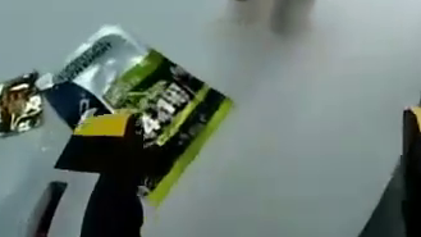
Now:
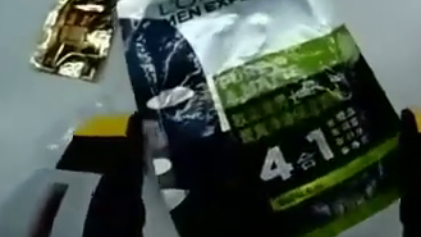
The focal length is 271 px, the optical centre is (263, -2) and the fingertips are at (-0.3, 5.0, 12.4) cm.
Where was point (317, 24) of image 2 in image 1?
[140, 54]
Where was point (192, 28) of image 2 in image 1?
[81, 79]
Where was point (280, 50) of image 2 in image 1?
[126, 72]
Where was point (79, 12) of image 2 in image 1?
[14, 92]
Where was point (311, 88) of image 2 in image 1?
[148, 83]
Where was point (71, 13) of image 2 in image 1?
[9, 95]
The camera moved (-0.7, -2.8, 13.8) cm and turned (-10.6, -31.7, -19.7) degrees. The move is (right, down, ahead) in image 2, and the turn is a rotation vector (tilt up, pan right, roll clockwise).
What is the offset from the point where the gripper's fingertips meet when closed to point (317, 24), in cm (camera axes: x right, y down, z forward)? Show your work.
In image 1: (140, 54)
Lens distortion: noticeable, but triangulation still works here
With the camera's turn undone = (140, 54) rotated by (10.6, 31.7, 19.7) degrees = (294, -15)
Disparity in y = -15 - 24 = -39 px
Pixels from centre = -15 - (-2) = -13 px
Depth = (focal length * move down - pixels from centre * move ahead) / disparity = (271 * (-2.8) - (-13) * 13.8) / (-39) = (-758.8 - (-179.4)) / (-39) = -579.4 / (-39) = 14.9 cm
Right of the camera = (x - centre x) * depth / focal length = (317 - 263) * 14.9 / 271 = 3.0 cm
Down from the camera = (y - centre y) * depth / focal length = (24 - (-2)) * 14.9 / 271 = 1.4 cm
Offset = (right, down, depth) - fingertips = (3.0, 1.4, 14.9) - (-0.3, 5.0, 12.4) = (3.3, -3.6, 2.5) cm
Between the fingers? no
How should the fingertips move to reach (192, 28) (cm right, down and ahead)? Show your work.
In image 1: (81, 79)
Lens distortion: too large to triangulate
Estimated depth ~ 15.0 cm
Right of the camera = (x - centre x) * depth / focal length = (192 - 263) * 15.0 / 271 = -3.9 cm
Down from the camera = (y - centre y) * depth / focal length = (28 - (-2)) * 15.0 / 271 = 1.7 cm
Offset = (right, down, depth) - fingertips = (-3.9, 1.7, 15.0) - (-0.3, 5.0, 12.4) = (-3.6, -3.3, 2.6) cm
Between the fingers? no
